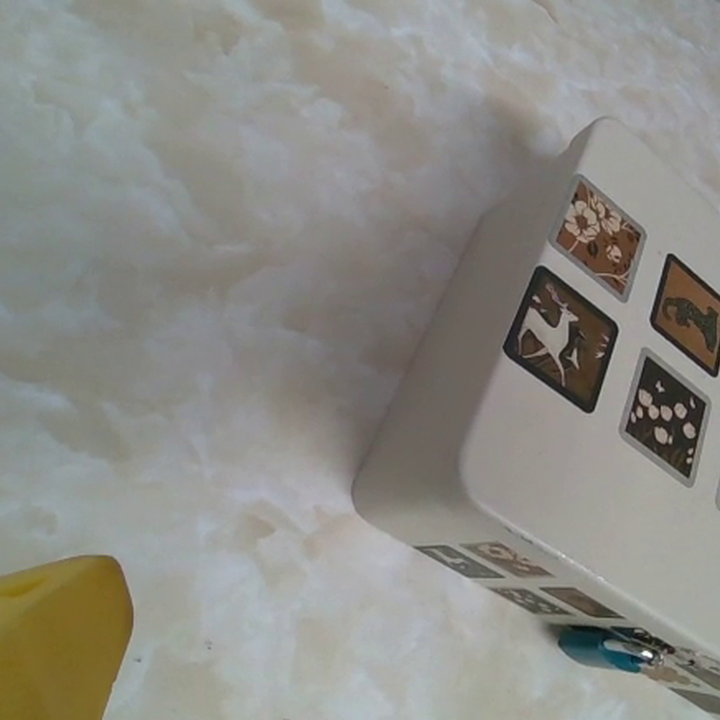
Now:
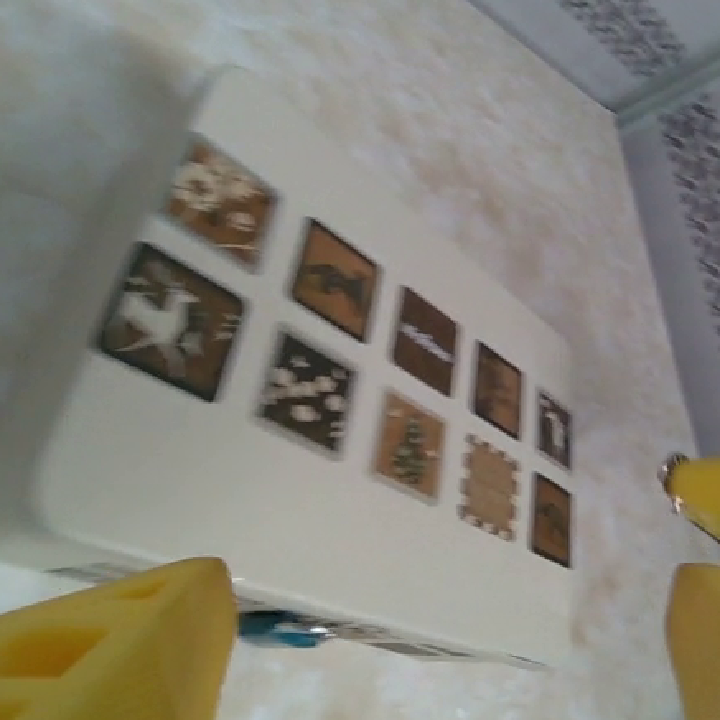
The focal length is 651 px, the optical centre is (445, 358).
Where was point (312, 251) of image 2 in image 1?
[671, 285]
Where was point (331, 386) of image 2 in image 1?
[684, 413]
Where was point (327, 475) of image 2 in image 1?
[680, 498]
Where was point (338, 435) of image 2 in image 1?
[691, 462]
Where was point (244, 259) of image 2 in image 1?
[616, 288]
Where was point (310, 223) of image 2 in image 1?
[671, 259]
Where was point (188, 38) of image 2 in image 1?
[541, 101]
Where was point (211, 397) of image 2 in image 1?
[590, 409]
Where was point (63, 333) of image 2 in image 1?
[460, 343]
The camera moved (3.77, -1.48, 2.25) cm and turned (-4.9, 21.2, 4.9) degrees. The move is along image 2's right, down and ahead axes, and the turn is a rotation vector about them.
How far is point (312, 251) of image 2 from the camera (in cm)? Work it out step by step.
Match in image 1: (671, 285)
Lens distortion: small
Without the rotation = (671, 285) rotated by (4.9, -21.2, -4.9) degrees = (414, 225)
Parallax in x = 414 - 312 = 102 px
Pixels from centre = 414 - 445 = -31 px
Depth = (focal length * move right - pixels from centre * move ahead) / parallax = (651 * 3.77 - (-31) * 2.25) / 102 = (2454.27 - (-69.75)) / 102 = 2524.02 / 102 = 24.7 cm
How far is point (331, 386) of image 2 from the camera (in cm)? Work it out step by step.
Match in image 1: (684, 413)
Lens distortion: small
Without the rotation = (684, 413) rotated by (4.9, -21.2, -4.9) degrees = (434, 346)
Parallax in x = 434 - 331 = 103 px
Pixels from centre = 434 - 445 = -11 px
Depth = (focal length * move right - pixels from centre * move ahead) / parallax = (651 * 3.77 - (-11) * 2.25) / 103 = (2454.27 - (-24.75)) / 103 = 2479.02 / 103 = 24.1 cm
